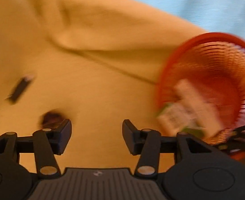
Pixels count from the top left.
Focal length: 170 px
The distance between the camera and the black USB stick located at <20, 88> comes out to 12.3 inches.
Looking through the camera, the basket located at <213, 38> is about 8.6 inches away.
Seen from the camera, the thick ridge located at <112, 29> lies at a depth of 11.8 inches.
Relative to the camera, the dark purple scrunchie located at <51, 119> sits at a depth of 10.8 inches.
Of the two, the surface at <104, 101> and the surface at <79, 140>, the farther is the surface at <104, 101>.
The image puts the surface at <138, 96> at a depth of 15.0 inches.
Relative to the camera, the surface at <8, 43> sits at a depth of 9.8 inches.
The z-distance from the camera to the surface at <228, 104> is 12.9 inches.
